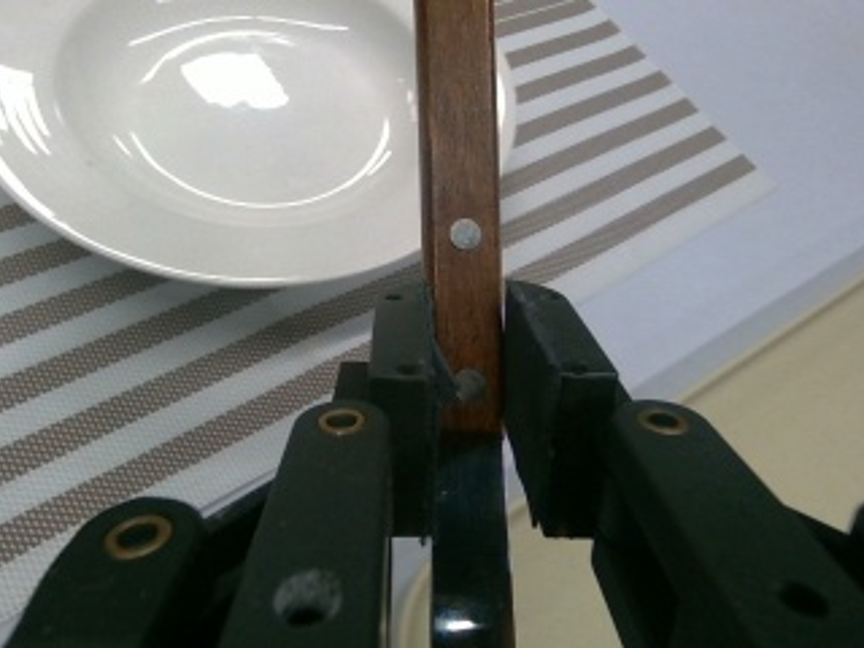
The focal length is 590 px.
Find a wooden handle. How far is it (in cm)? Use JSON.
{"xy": [457, 228], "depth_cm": 10.3}
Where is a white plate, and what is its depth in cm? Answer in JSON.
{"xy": [190, 128], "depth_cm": 24.4}
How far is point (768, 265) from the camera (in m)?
0.28
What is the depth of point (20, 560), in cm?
17.0
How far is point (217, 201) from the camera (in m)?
0.23
